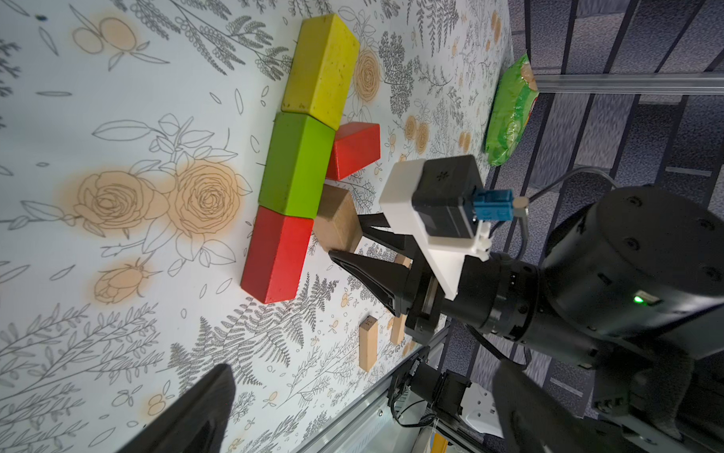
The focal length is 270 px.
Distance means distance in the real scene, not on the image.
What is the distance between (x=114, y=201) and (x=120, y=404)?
0.108 meters

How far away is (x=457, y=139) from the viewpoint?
0.480 m

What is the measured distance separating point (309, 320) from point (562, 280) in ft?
0.689

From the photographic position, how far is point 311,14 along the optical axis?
0.181 metres

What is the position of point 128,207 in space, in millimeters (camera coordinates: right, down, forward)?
(-113, -8, 128)

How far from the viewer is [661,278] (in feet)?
0.391

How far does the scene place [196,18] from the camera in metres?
0.130

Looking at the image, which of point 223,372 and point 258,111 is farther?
point 258,111

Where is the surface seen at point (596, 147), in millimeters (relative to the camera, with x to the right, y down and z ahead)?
(620, -197, 709)

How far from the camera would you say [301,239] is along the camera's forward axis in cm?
18.8

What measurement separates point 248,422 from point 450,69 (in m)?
0.460

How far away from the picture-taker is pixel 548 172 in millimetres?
758

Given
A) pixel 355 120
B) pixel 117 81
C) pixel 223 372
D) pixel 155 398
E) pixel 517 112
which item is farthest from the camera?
pixel 517 112

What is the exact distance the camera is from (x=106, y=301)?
5.15 inches

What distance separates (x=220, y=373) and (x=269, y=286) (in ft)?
0.294

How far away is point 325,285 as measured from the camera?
0.895 feet

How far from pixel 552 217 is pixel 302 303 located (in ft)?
2.513

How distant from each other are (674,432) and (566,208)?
71.2 centimetres

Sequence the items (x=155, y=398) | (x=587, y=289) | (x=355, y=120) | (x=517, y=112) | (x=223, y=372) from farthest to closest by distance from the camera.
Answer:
(x=517, y=112), (x=355, y=120), (x=155, y=398), (x=587, y=289), (x=223, y=372)

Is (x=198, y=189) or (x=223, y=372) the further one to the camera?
(x=198, y=189)

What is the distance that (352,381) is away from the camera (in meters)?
0.381

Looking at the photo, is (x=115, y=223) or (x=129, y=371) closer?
(x=115, y=223)

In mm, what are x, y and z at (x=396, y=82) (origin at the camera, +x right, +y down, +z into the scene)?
(37, -144, 284)
